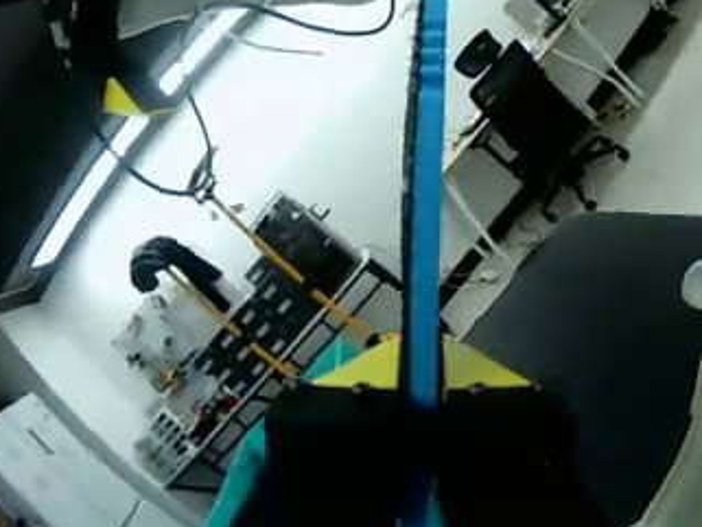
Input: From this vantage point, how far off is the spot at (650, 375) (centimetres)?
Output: 33.1 centimetres
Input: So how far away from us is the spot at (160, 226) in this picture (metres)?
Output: 3.268 metres
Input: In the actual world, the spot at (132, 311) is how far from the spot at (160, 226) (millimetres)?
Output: 759 millimetres
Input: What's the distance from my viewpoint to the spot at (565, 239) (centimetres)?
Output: 65.8 centimetres
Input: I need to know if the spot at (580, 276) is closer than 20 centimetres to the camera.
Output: no
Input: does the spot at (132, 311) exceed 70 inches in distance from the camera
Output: yes
